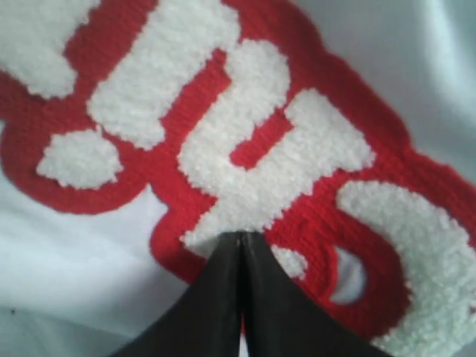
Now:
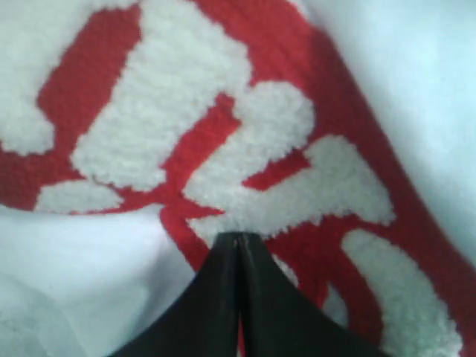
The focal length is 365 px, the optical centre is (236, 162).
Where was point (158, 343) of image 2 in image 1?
on the gripper
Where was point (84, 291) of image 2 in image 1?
out of view
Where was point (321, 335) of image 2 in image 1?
on the gripper
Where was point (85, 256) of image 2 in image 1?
out of view
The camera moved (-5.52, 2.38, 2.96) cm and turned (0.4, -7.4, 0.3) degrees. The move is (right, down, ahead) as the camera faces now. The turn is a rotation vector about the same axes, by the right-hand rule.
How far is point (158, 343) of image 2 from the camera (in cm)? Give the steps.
In image 1: it moves with the camera, so can't triangulate
Depth by eye ≈ 6.2 cm
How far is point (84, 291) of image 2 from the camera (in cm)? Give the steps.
In image 1: out of view, so can't triangulate
Depth by eye ≈ 11.7 cm
